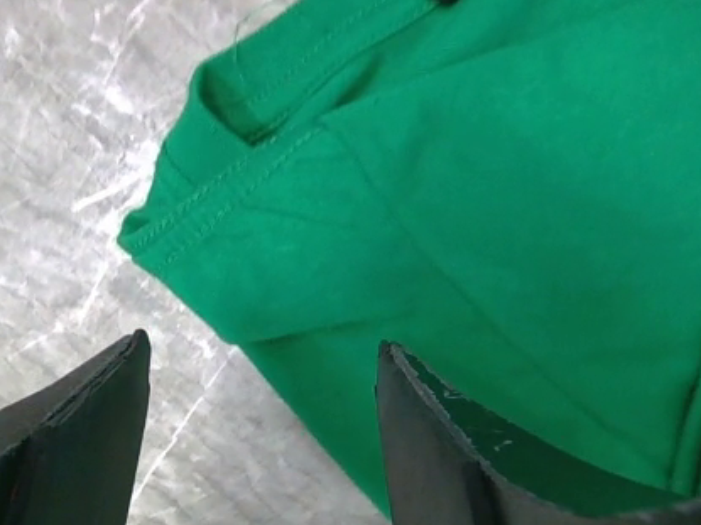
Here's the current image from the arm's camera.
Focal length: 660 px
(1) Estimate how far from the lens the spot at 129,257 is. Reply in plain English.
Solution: The distance between the camera and the spot at 129,257 comes out to 19.6 cm.
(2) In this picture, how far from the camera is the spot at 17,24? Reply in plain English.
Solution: The spot at 17,24 sits 19.3 cm from the camera.
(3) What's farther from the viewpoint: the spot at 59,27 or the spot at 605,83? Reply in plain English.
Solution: Looking at the spot at 59,27 and the spot at 605,83, the one further back is the spot at 59,27.
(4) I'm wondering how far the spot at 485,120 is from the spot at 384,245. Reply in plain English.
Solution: The actual distance between the spot at 384,245 and the spot at 485,120 is close to 4.1 cm.
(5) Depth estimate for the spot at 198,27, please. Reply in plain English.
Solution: The spot at 198,27 lies at roughly 18.4 cm from the camera.
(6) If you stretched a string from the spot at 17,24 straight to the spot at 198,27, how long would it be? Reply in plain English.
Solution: The spot at 198,27 lies at a distance from the spot at 17,24 of about 6.0 cm.
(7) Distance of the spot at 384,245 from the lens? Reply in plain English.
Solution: The estimated depth of the spot at 384,245 from the camera is 17.8 cm.
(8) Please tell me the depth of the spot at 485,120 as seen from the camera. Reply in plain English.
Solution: The distance from the camera to the spot at 485,120 is 17.0 cm.
